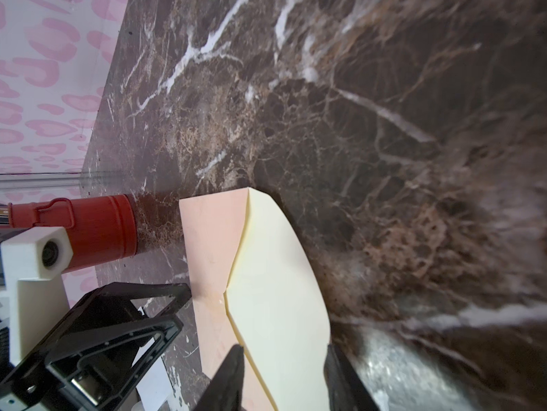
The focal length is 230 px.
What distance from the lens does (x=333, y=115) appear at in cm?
10.1

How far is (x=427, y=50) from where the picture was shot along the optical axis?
0.244 feet

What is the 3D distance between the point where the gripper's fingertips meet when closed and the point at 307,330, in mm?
37

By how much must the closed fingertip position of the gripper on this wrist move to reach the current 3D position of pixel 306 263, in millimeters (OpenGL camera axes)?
(14, 22, -26)

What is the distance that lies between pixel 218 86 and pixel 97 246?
0.906 feet

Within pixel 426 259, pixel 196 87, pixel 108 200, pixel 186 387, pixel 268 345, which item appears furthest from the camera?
pixel 108 200

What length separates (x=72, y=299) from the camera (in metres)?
0.704

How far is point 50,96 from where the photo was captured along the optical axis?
0.414 m

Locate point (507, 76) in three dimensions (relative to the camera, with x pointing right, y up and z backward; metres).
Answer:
(0.066, 0.034, -0.062)

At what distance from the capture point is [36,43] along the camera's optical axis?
0.322 metres

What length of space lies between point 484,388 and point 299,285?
7.8 cm

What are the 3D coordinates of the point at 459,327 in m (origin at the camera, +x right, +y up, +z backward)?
(0.065, -0.040, -0.077)

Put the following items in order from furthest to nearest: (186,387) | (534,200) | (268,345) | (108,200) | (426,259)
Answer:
(108,200) → (186,387) → (268,345) → (426,259) → (534,200)

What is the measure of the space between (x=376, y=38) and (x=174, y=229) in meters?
0.226

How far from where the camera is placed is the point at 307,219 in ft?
0.387

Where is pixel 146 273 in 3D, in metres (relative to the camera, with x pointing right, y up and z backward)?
(-0.178, -0.090, -0.332)

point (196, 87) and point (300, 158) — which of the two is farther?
point (196, 87)

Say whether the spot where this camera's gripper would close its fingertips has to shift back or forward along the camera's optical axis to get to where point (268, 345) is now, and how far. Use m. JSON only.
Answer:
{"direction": "forward", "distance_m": 0.056}

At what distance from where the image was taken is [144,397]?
15.20 inches

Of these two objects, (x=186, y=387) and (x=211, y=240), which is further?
(x=186, y=387)

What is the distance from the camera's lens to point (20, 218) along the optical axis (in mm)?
269

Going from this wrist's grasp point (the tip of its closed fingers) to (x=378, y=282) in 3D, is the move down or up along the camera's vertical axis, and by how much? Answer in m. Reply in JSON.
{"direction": "up", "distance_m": 0.020}

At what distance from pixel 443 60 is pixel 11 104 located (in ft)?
2.024

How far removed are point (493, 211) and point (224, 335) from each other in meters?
0.190

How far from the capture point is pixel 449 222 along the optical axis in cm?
7.5

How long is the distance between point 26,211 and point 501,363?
41.1cm

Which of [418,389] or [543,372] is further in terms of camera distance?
[418,389]
